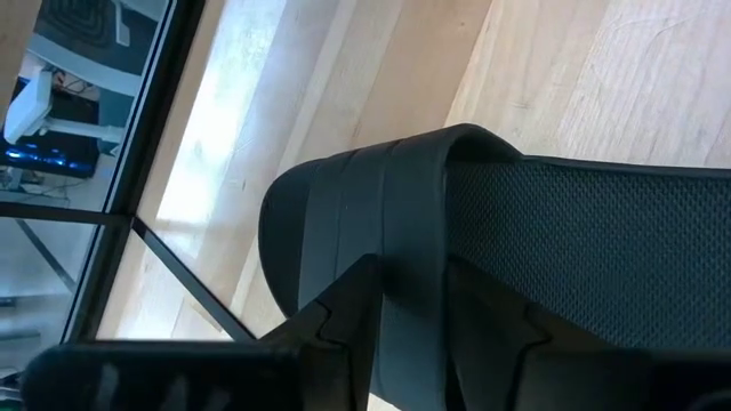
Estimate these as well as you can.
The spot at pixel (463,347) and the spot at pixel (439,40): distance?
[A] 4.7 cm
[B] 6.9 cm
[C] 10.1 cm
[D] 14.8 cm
D
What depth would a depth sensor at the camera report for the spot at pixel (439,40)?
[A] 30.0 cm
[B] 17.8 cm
B
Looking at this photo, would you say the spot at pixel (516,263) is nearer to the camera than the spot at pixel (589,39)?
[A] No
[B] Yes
B
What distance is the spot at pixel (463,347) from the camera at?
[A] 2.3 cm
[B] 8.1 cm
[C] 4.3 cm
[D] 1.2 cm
B
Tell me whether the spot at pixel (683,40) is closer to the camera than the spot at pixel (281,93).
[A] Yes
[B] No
A
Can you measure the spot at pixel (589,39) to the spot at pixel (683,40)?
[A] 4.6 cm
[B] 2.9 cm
B
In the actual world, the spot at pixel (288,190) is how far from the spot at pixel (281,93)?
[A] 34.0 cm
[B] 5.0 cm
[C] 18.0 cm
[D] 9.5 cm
D
